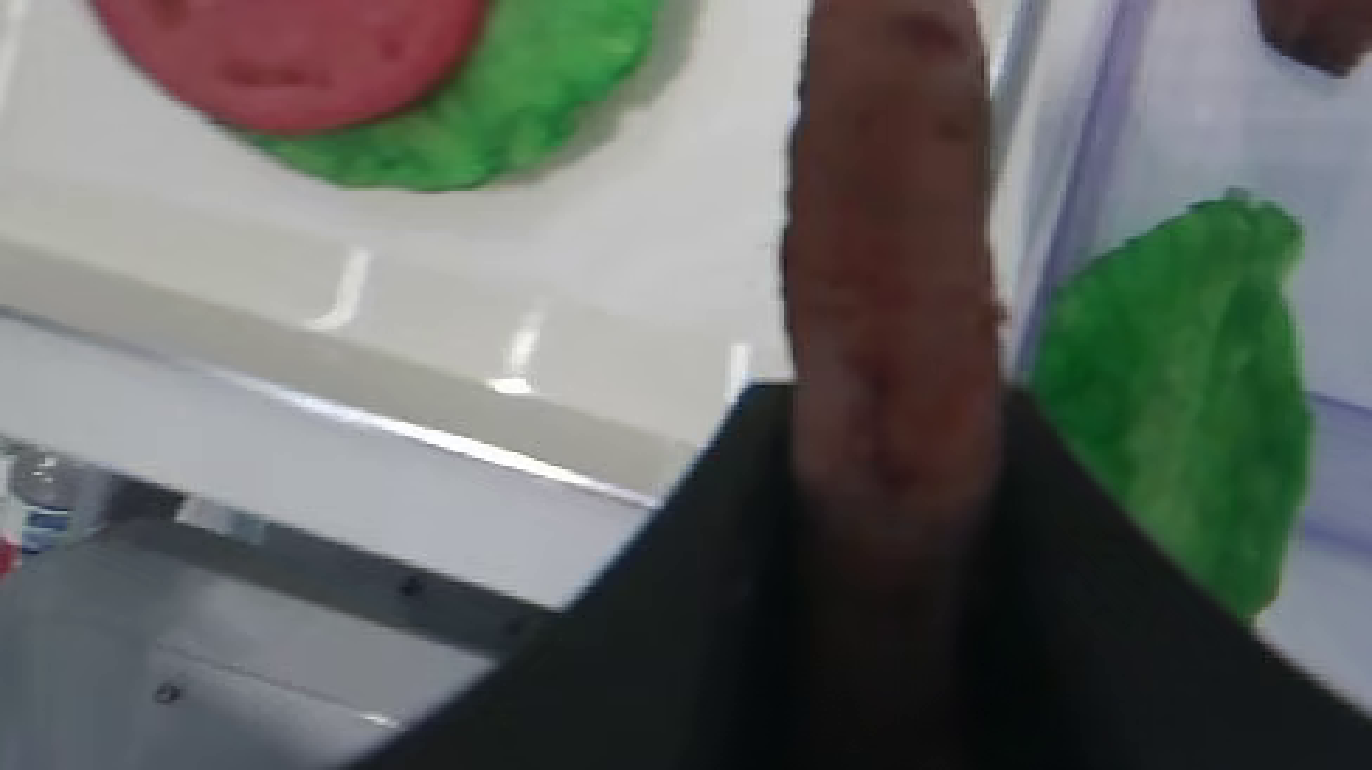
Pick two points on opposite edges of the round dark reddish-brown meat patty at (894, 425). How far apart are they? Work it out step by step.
Physical span ~ 1.5 cm
Endpoints: (792, 425), (1000, 426)
Apparent span = sqrt((1000 - 792)**2 + (426 - 425)**2) = 208 px
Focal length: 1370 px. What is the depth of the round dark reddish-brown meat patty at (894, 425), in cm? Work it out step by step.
Depth = focal length * physical span / apparent span = 1370 * 1.5 / 208 = 9.9 cm
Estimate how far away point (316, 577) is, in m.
0.64
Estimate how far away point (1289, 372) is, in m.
0.24
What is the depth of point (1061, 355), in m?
0.27
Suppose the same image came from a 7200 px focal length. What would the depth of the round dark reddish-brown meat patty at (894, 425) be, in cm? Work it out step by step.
Depth = focal length * physical span / apparent span = 7200 * 1.5 / 208 = 51.9 cm
